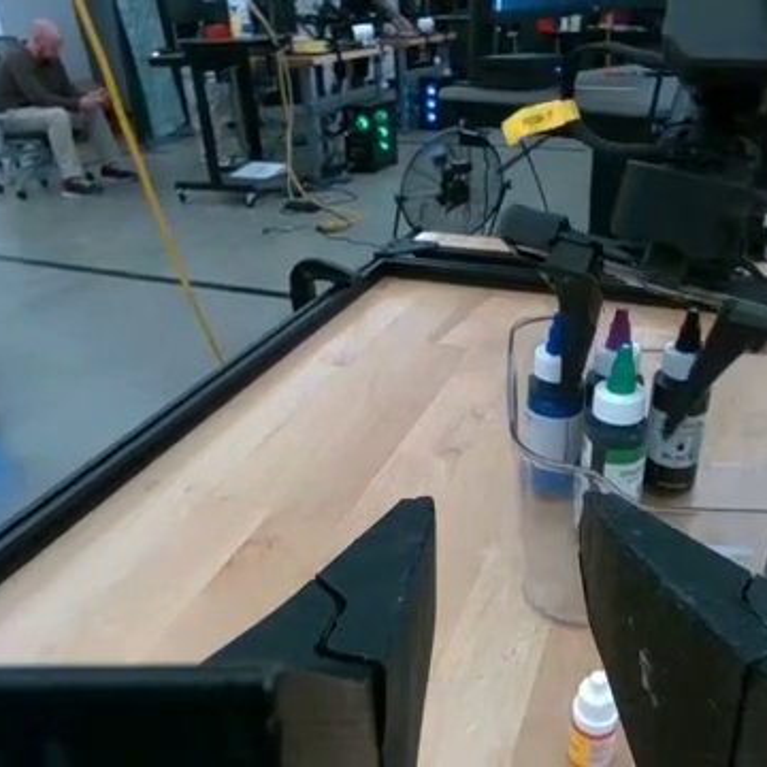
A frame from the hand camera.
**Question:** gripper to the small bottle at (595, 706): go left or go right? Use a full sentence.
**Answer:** With the gripper as reference, the small bottle at (595, 706) sits to the right.

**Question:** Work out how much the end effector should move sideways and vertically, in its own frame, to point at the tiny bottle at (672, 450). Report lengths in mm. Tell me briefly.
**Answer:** Move 129mm to the right and 119mm down.

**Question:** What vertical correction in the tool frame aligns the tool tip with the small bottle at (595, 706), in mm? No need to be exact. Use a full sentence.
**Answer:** In the gripper frame, the small bottle at (595, 706)'s up/down displacement from the approach line is 155mm down.

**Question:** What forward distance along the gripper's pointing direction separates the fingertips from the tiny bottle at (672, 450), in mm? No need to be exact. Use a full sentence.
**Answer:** The along-axis distance from the fingertips to the tiny bottle at (672, 450) works out to 278mm.

